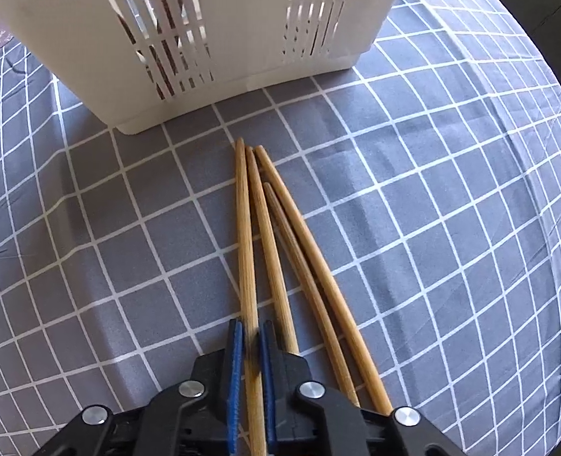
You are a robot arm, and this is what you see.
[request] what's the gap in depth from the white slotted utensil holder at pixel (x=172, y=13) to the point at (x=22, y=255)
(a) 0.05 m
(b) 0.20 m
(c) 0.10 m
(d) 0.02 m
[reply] a
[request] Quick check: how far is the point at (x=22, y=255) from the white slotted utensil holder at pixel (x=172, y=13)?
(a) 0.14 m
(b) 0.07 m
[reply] a
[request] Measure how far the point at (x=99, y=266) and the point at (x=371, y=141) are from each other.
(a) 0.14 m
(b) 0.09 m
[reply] a
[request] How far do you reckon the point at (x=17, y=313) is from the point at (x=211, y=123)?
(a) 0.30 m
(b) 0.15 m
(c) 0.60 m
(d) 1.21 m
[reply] b
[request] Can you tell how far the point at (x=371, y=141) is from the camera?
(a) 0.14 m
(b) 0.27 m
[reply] a
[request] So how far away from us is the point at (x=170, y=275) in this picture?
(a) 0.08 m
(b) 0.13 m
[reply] b
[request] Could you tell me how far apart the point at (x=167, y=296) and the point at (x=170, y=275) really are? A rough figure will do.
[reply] 0.01 m
